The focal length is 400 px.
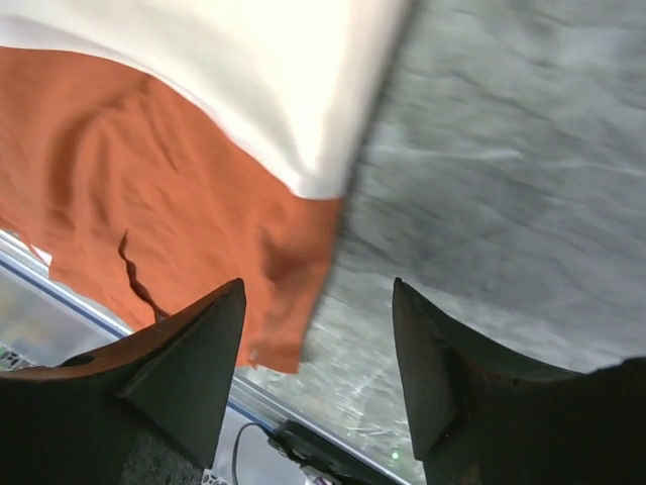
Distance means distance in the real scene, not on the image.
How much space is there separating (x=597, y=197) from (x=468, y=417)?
7.7 centimetres

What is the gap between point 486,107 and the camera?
4.06 inches

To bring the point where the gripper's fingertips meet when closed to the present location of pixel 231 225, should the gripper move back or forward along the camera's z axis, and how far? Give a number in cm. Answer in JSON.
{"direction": "forward", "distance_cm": 2.4}

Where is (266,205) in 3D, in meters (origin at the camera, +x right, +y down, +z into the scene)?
(-0.025, -0.014, 0.158)

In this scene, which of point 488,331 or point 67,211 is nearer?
point 488,331

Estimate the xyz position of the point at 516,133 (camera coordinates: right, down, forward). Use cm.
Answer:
(4.9, -2.8, 10.4)

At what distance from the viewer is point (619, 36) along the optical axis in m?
0.083

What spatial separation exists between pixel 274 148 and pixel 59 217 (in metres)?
0.191

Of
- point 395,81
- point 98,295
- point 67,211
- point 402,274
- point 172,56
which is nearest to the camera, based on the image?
point 395,81

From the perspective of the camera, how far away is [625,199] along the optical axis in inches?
4.09

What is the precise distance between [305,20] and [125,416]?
101 millimetres

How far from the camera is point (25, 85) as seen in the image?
17.5 centimetres

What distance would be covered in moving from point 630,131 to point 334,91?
0.076 m

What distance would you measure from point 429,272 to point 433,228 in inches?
0.86

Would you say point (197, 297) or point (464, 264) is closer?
point (464, 264)

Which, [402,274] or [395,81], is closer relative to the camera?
[395,81]

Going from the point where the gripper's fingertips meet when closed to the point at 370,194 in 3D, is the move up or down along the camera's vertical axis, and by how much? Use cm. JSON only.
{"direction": "up", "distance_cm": 3.4}

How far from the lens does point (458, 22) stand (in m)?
0.093

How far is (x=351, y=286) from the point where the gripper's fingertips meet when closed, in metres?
0.031

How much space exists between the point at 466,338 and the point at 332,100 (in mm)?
76

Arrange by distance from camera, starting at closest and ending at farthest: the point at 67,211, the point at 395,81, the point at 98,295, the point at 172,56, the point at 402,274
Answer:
the point at 395,81, the point at 172,56, the point at 402,274, the point at 67,211, the point at 98,295

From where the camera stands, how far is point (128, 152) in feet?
0.578

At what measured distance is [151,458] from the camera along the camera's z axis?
0.075 metres

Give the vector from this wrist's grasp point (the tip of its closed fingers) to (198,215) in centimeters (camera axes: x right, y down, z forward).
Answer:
(-5.7, -3.0, 3.7)

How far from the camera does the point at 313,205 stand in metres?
0.148

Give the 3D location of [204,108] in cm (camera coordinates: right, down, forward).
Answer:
(-4.5, -4.7, 14.0)

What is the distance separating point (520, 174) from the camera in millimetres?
111
